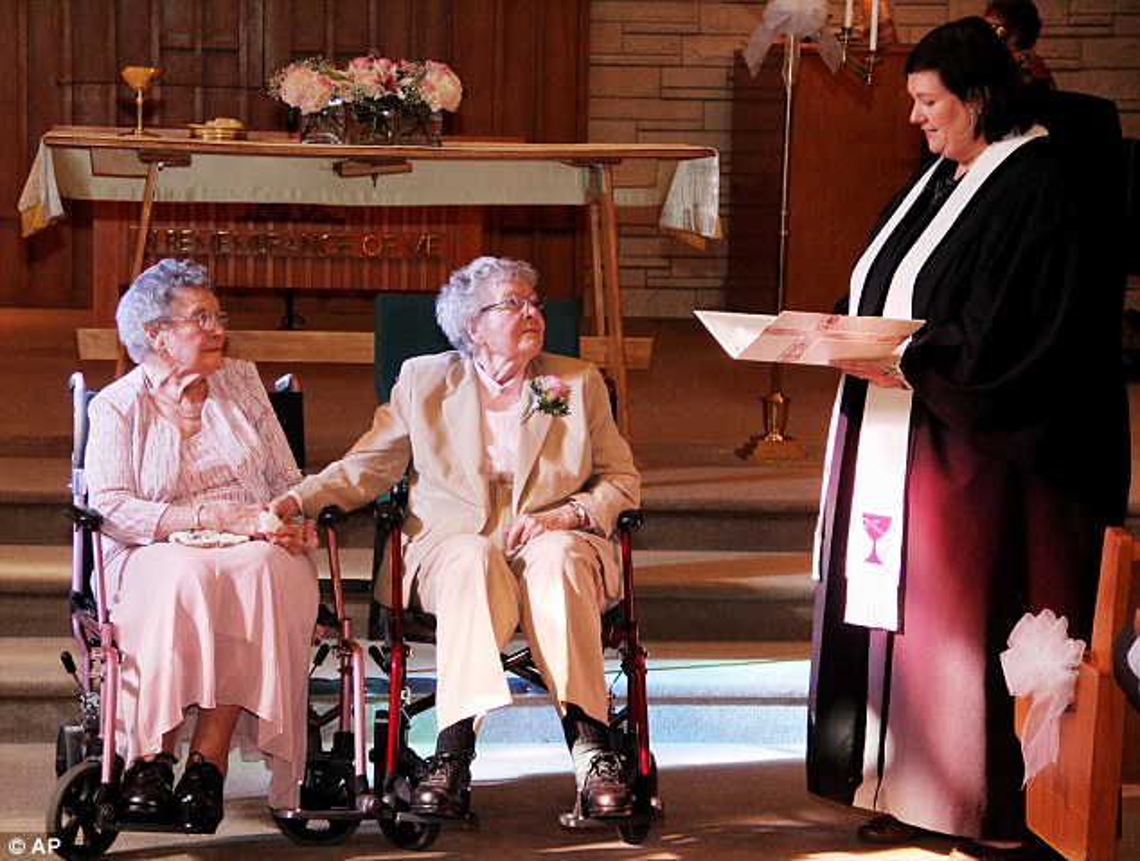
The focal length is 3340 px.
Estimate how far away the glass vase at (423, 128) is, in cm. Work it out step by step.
Edges: (398, 128), (443, 128)
Actual size ~ 13.5 cm
Size in the image = 443 - 398 = 45 px
Distance from the camera = focal length * actual size / size in the image = 3340 * 13.5 / 45 = 1002.0 cm
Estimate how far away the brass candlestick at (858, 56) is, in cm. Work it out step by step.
Edges: (858, 27), (866, 85)
Actual size ~ 17.9 cm
Size in the image = sqrt((866 - 858)**2 + (85 - 27)**2) = 59 px
Distance from the camera = focal length * actual size / size in the image = 3340 * 17.9 / 59 = 1013.3 cm
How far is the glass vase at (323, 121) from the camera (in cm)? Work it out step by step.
Edges: (299, 124), (347, 124)
Actual size ~ 14.4 cm
Size in the image = 347 - 299 = 48 px
Distance from the camera = focal length * actual size / size in the image = 3340 * 14.4 / 48 = 1002.0 cm
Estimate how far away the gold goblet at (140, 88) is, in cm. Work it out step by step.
Edges: (149, 66), (134, 136)
Actual size ~ 22.9 cm
Size in the image = sqrt((149 - 134)**2 + (136 - 66)**2) = 72 px
Distance from the camera = focal length * actual size / size in the image = 3340 * 22.9 / 72 = 1062.3 cm
